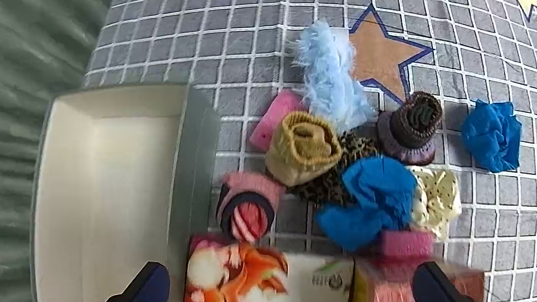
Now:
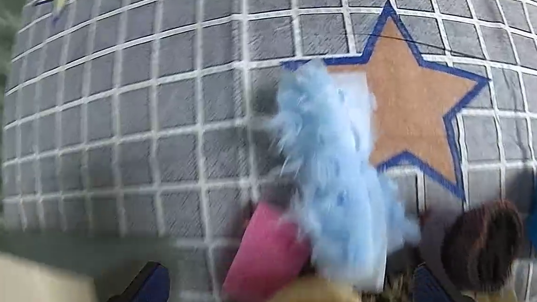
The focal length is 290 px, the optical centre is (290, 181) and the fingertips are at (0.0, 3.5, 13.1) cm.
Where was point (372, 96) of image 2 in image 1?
[354, 49]
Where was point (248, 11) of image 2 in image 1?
[289, 1]
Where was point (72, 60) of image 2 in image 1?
[168, 12]
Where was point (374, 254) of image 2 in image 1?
[345, 108]
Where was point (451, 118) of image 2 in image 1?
[403, 66]
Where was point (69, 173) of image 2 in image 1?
[154, 76]
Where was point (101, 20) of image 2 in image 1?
out of view
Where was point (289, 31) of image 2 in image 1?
[312, 13]
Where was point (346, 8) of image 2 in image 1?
[345, 5]
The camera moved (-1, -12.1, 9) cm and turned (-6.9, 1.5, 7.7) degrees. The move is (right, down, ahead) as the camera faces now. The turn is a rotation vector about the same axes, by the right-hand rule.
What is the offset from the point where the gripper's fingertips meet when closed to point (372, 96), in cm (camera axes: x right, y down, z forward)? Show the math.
Same point in image 1: (354, 49)
Lens distortion: too large to triangulate
Depth ≈ 15.7 cm
Right of the camera ≈ 4.7 cm
Down from the camera ≈ -4.9 cm
From the fingertips = (right, down, depth) - fingertips = (4.7, -4.9, 15.7) - (0.0, 3.5, 13.1) = (4.7, -8.4, 2.6) cm
Would the fingertips close on that exact spot? no
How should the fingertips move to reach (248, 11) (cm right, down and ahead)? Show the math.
Same point in image 1: (289, 1)
Lens distortion: too large to triangulate
Depth ≈ 16.0 cm
Right of the camera ≈ -2.7 cm
Down from the camera ≈ -10.8 cm
From the fingertips = (right, down, depth) - fingertips = (-2.7, -10.8, 16.0) - (0.0, 3.5, 13.1) = (-2.7, -14.3, 2.9) cm
Would the fingertips close on that exact spot? no
